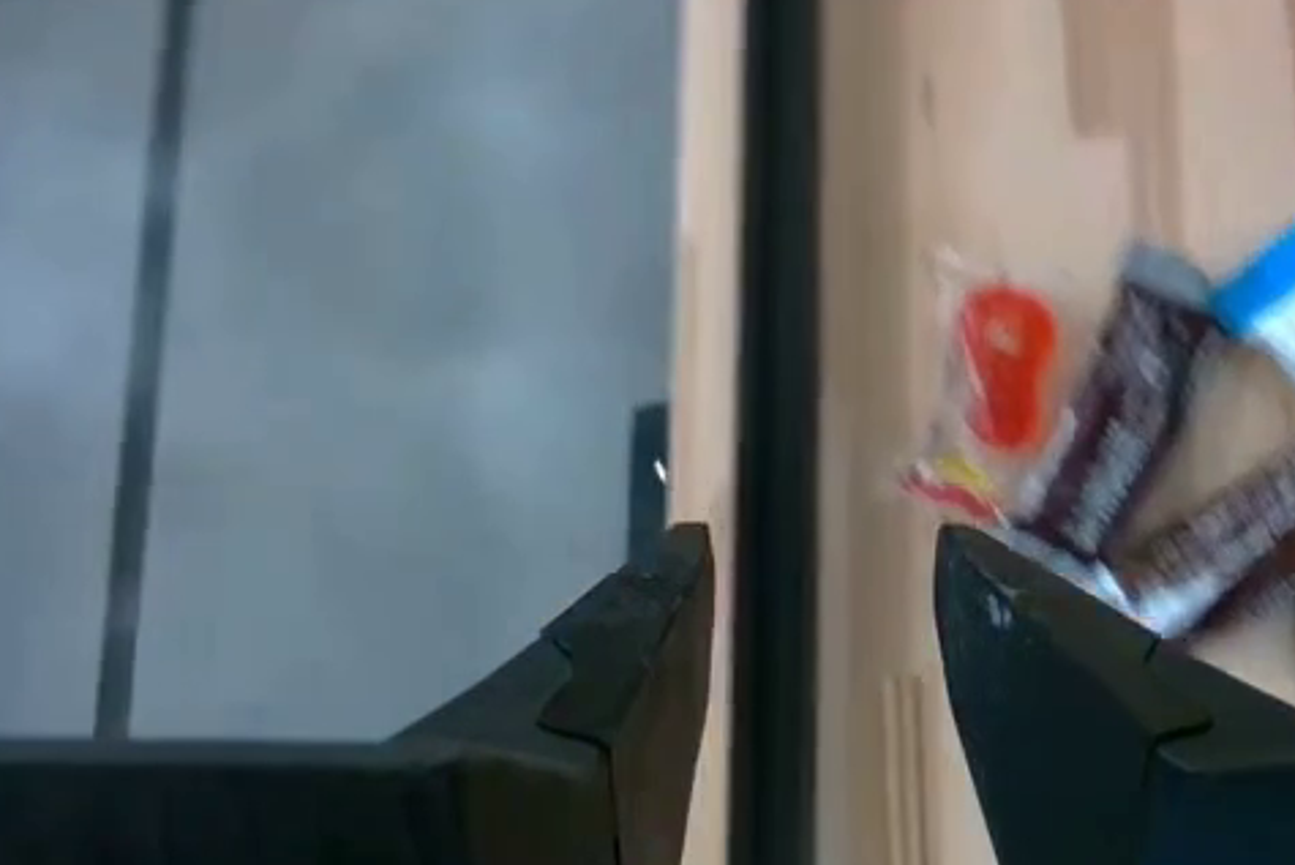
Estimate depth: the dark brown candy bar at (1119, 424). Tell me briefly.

The estimated depth of the dark brown candy bar at (1119, 424) from the camera is 21.6cm.

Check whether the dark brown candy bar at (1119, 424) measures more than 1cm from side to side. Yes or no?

yes

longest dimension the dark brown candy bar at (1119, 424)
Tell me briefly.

End to end, the dark brown candy bar at (1119, 424) spans about 7.8cm.

